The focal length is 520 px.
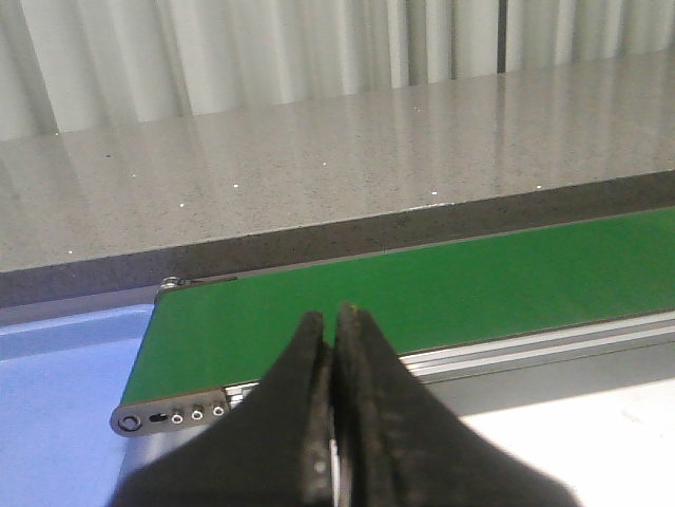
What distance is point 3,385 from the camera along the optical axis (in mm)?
510

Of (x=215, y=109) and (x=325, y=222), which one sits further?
(x=215, y=109)

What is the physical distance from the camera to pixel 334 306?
0.452 meters

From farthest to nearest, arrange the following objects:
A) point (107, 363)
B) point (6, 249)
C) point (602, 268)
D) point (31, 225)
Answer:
point (31, 225), point (6, 249), point (107, 363), point (602, 268)

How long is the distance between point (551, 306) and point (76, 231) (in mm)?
511

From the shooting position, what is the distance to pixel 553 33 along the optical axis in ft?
3.744

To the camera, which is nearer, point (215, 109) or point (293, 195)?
point (293, 195)

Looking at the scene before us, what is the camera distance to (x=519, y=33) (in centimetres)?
112.9

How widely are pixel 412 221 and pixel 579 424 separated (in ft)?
0.805

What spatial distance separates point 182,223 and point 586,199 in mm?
447

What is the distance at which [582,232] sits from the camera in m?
0.504

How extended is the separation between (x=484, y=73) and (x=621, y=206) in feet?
2.181

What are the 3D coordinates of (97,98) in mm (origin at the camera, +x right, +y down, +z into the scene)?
(-495, -269, 1070)

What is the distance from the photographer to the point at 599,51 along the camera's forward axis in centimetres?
116.9

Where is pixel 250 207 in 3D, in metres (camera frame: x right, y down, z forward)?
(-0.103, -0.026, 0.606)

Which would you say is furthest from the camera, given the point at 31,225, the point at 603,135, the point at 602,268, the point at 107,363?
the point at 603,135

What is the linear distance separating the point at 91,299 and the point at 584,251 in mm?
495

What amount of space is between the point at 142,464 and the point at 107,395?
0.093 m

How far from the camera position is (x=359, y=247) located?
0.560m

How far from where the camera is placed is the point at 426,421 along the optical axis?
0.236 ft

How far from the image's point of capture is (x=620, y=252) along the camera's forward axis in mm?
466

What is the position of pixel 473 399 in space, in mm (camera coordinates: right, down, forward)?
(111, 139, 427)

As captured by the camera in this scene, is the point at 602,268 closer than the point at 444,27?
Yes
